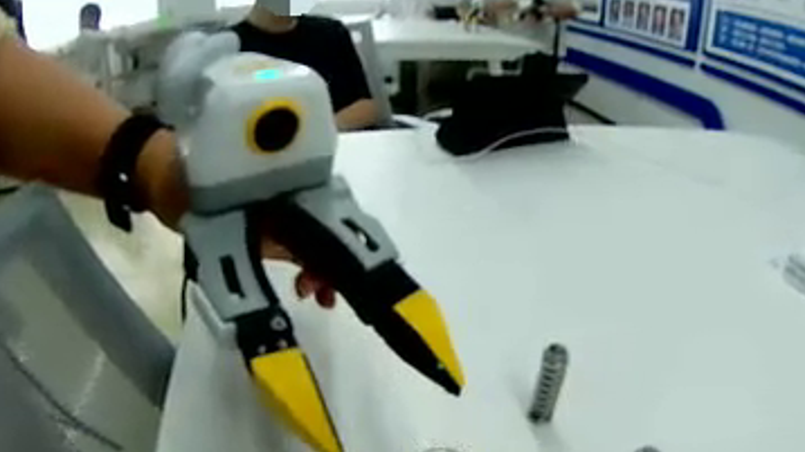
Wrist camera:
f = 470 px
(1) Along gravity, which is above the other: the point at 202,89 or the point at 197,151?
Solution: The point at 202,89.
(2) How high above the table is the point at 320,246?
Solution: 11.2 centimetres.
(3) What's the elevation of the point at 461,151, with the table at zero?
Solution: 0.0 centimetres.
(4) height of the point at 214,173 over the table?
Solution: 15.5 centimetres.
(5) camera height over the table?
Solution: 23.1 centimetres.
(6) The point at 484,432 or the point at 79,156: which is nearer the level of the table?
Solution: The point at 484,432.
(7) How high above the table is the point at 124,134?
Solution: 15.8 centimetres.
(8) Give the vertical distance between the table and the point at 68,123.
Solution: 17.0 centimetres.
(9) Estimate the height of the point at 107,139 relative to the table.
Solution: 15.5 centimetres.
